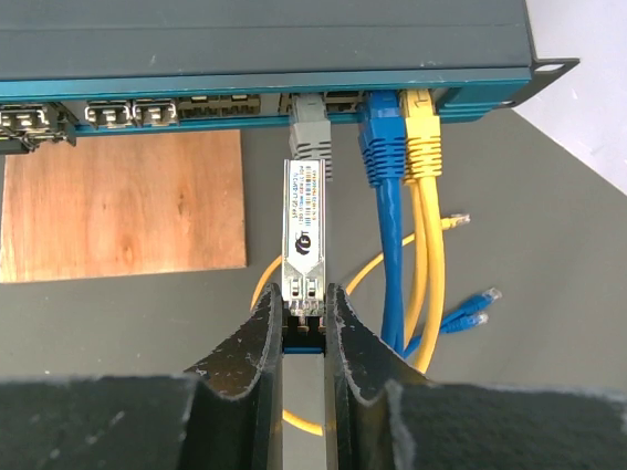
Input: What's the range from the camera to the surface at (269, 356), in inches?
Output: About 3.3 in
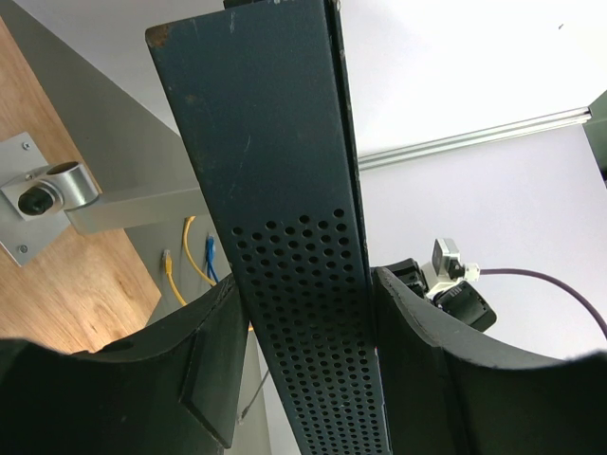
Input: What's the range from the camera to the surface at (463, 72), in inches?
Output: About 27.2 in
